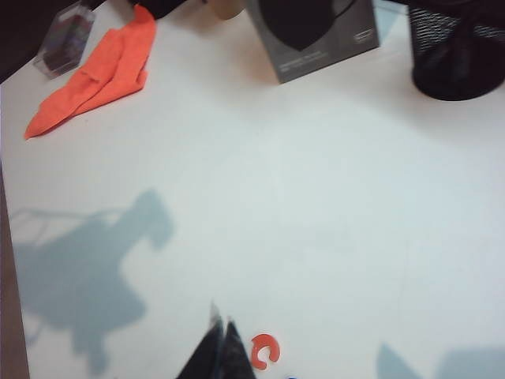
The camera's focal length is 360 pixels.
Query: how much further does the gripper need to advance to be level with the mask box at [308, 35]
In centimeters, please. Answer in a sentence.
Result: That'd be 35.6 cm.
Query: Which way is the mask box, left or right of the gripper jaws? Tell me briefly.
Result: Confirmed: right.
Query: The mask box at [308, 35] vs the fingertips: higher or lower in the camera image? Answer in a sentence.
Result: In the camera image, the mask box at [308, 35] appears higher than the fingertips.
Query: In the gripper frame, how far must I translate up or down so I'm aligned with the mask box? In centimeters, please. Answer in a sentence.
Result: That's 1.9 cm up, gripper frame.
